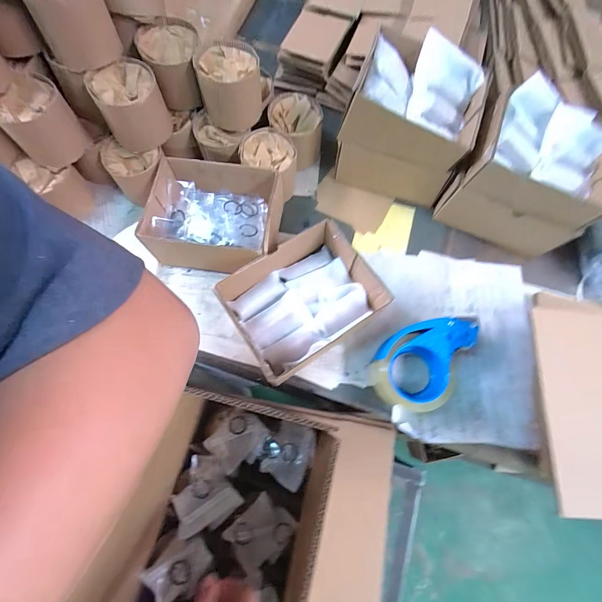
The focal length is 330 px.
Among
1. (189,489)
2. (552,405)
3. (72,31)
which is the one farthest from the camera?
(189,489)

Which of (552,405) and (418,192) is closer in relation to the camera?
(552,405)

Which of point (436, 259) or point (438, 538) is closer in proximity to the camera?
point (436, 259)

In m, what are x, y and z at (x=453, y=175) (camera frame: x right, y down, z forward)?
(0.237, -0.194, 0.509)

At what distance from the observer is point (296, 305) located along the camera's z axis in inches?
19.57

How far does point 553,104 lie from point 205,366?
2.096 feet

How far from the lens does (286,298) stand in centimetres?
49.8

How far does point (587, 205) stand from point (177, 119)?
0.639 meters

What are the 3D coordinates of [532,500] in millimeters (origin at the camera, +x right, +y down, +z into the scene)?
(809, 700, 1149)

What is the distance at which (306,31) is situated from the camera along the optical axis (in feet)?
1.985

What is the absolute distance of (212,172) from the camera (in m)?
0.500

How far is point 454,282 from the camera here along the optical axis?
542 mm

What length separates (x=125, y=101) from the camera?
0.454 m

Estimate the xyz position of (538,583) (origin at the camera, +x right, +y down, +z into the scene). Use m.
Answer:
(0.775, 0.921, 1.069)

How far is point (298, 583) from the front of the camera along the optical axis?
0.323 m

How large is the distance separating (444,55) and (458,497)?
124.7cm

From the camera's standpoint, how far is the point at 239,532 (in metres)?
0.510

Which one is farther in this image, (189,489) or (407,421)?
(189,489)

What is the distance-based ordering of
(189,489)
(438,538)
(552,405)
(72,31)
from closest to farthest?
(552,405) → (72,31) → (189,489) → (438,538)

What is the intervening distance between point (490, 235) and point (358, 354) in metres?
0.304

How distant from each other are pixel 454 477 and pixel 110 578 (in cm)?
110.6

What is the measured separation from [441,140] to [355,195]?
0.170 metres

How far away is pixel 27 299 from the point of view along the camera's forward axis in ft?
0.439
